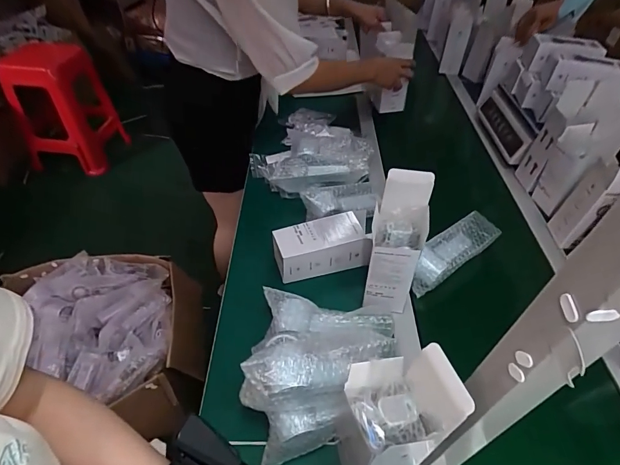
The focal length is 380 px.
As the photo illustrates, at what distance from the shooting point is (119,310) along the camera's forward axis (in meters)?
1.043

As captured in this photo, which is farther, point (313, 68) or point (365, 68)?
point (365, 68)

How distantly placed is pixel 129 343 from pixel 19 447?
85.1 cm

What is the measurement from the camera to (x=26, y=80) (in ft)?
5.539

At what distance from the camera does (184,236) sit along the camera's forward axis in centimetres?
217.1

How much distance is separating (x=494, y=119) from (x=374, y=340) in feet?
2.749

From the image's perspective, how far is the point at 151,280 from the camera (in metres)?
1.127

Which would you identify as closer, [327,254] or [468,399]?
[468,399]

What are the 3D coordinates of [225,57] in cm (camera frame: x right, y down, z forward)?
(-17.1, -35.7, 78.0)

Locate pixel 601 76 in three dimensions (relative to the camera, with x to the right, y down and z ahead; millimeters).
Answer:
(637, -340, 815)

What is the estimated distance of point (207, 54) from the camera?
764mm

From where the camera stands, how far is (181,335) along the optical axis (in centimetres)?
113.2

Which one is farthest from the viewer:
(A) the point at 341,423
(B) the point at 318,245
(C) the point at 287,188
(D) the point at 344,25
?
(D) the point at 344,25

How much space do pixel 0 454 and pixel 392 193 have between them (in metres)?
0.493

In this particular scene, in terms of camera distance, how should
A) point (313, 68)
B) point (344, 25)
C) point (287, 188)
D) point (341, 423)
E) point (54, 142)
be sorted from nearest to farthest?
1. point (341, 423)
2. point (313, 68)
3. point (287, 188)
4. point (344, 25)
5. point (54, 142)

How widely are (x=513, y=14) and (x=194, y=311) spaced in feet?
4.392

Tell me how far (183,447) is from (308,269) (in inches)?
14.92

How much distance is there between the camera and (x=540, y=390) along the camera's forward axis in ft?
0.963

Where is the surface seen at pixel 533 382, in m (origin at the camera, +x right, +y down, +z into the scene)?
(0.166, 0.111, 0.279)

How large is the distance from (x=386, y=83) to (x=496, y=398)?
0.818 meters

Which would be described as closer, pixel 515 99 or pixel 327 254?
pixel 327 254

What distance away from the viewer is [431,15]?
1.576 m

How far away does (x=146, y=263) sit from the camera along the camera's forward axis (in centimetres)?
115.2
